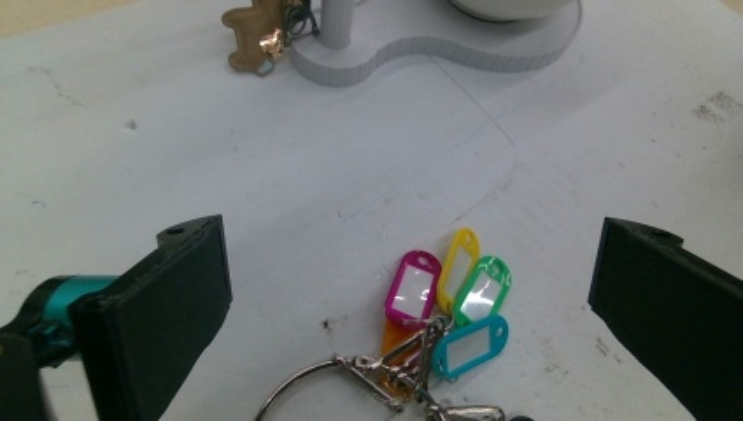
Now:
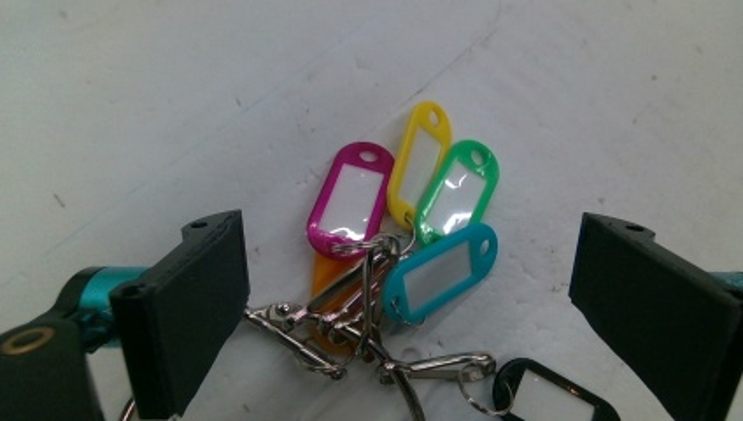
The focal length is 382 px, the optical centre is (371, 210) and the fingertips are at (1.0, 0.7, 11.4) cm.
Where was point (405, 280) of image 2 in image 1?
[447, 348]
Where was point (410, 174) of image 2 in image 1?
[452, 276]
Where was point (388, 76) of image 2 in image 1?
[438, 206]
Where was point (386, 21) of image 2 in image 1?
[438, 168]
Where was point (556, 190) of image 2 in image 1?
[551, 297]
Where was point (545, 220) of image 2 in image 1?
[543, 317]
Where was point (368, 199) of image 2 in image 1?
[423, 290]
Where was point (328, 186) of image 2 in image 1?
[398, 279]
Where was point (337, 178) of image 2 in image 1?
[403, 273]
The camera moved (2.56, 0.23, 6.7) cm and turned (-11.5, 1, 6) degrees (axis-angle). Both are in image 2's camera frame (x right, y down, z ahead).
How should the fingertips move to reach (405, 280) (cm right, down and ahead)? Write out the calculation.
In image 1: (447, 348)
Lens distortion: small
With the camera's turn undone = (447, 348) rotated by (11.5, -1, -6) degrees = (446, 258)
Disparity in x = 446 - 405 = 41 px
Pixels from centre = 446 - 371 = 75 px
Depth = (focal length * move right - pixels from centre * move ahead) / disparity = (382 * 2.56 - 75 * 6.7) / 41 = (977.92 - 502.5) / 41 = 475.42 / 41 = 11.6 cm
Right of the camera = (x - centre x) * depth / focal length = (405 - 371) * 11.6 / 382 = 1.0 cm
Down from the camera = (y - centre y) * depth / focal length = (280 - 210) * 11.6 / 382 = 2.1 cm
Offset = (right, down, depth) - fingertips = (1.0, 2.1, 11.6) - (1.0, 0.7, 11.4) = (0.0, 1.4, 0.2) cm
If I closed now, would that point be between the fingertips? maybe
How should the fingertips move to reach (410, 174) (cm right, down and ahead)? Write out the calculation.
In image 1: (452, 276)
Lens distortion: small
With the camera's turn undone = (452, 276) rotated by (11.5, -1, -6) degrees = (446, 190)
Disparity in x = 446 - 410 = 36 px
Pixels from centre = 446 - 371 = 75 px
Depth = (focal length * move right - pixels from centre * move ahead) / disparity = (382 * 2.56 - 75 * 6.7) / 36 = (977.92 - 502.5) / 36 = 475.42 / 36 = 13.2 cm
Right of the camera = (x - centre x) * depth / focal length = (410 - 371) * 13.2 / 382 = 1.3 cm
Down from the camera = (y - centre y) * depth / focal length = (174 - 210) * 13.2 / 382 = -1.2 cm
Offset = (right, down, depth) - fingertips = (1.3, -1.2, 13.2) - (1.0, 0.7, 11.4) = (0.3, -1.9, 1.8) cm
If I closed now, would that point be between the fingertips? no
